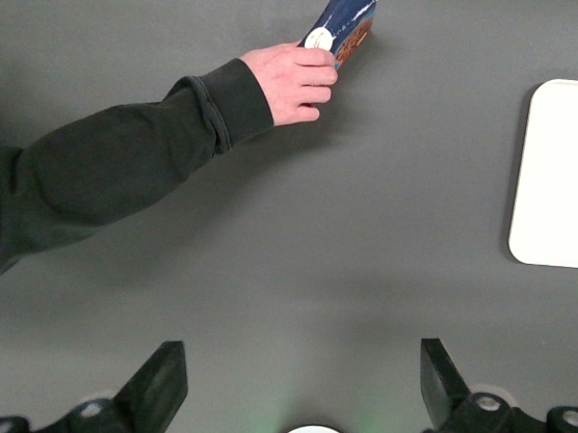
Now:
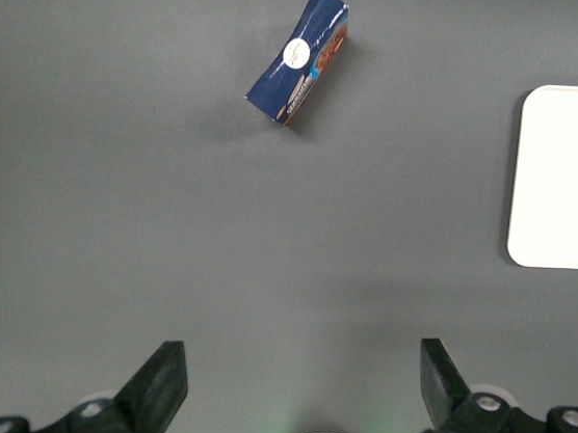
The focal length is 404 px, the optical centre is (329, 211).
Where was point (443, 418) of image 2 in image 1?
on the gripper
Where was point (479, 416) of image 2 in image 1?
on the gripper
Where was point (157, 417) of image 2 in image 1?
on the gripper
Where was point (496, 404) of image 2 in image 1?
on the gripper
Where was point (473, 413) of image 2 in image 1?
on the gripper
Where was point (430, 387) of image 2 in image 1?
on the gripper
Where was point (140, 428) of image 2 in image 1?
on the gripper
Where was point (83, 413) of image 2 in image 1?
on the gripper
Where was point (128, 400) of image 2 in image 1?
on the gripper
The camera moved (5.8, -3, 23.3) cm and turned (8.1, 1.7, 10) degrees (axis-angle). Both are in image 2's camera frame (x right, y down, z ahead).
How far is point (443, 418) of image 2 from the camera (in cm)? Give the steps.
Same point in image 1: it moves with the camera, so can't triangulate
Depth ≈ 11.2 cm
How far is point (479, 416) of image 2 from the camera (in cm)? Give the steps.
Same point in image 1: it moves with the camera, so can't triangulate
Depth ≈ 9.7 cm
